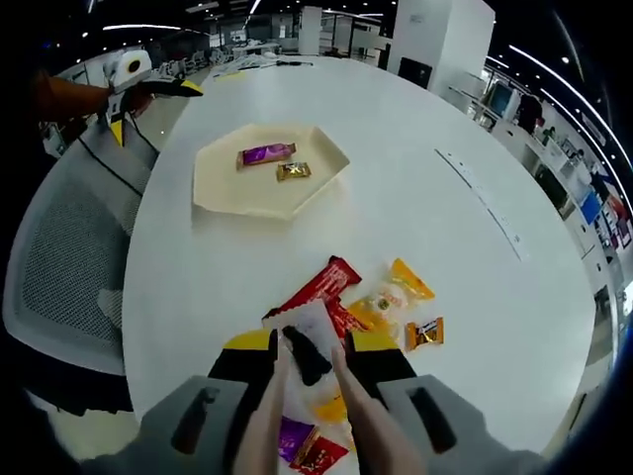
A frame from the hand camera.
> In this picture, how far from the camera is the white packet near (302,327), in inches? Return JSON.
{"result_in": 6.4}
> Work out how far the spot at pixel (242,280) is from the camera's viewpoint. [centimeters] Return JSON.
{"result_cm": 19.2}
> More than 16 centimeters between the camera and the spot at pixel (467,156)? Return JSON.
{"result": true}
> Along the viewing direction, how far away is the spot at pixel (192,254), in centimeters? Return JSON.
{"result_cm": 20.3}
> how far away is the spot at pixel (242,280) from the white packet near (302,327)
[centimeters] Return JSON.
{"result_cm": 7.4}
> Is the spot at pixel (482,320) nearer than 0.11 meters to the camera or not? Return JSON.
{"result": false}
